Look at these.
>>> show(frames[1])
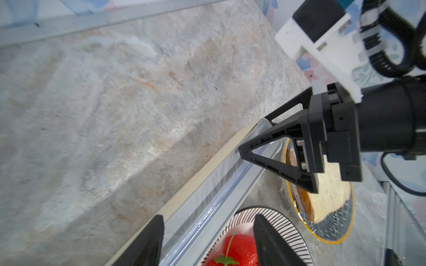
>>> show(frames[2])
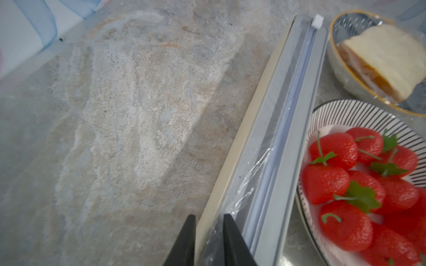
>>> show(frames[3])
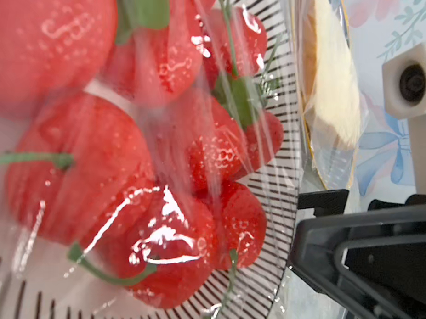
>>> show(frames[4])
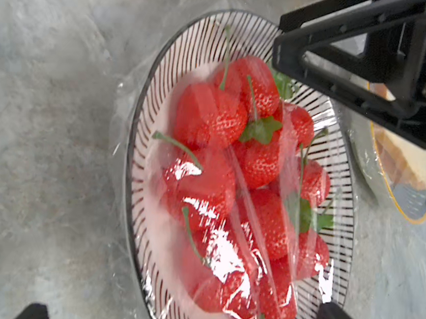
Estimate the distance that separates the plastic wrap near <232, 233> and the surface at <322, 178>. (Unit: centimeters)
8.2 cm
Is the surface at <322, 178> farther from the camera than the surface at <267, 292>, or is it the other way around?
The surface at <322, 178>
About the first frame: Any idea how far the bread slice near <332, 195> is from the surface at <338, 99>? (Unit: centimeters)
23.2 cm
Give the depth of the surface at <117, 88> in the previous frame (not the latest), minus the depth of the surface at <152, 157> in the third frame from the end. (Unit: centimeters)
-7.0 cm
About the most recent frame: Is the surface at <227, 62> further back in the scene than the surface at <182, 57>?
Yes
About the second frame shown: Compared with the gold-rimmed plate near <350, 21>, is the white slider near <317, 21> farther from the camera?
No
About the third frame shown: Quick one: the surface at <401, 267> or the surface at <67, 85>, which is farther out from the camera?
The surface at <401, 267>
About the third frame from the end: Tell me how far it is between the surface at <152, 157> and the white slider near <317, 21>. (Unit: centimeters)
24.9 cm
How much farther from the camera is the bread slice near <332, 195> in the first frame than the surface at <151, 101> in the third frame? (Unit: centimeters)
17.3 cm
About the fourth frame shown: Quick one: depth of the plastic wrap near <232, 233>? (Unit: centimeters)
17.8 cm
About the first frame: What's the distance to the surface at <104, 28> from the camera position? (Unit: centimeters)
21.8 cm
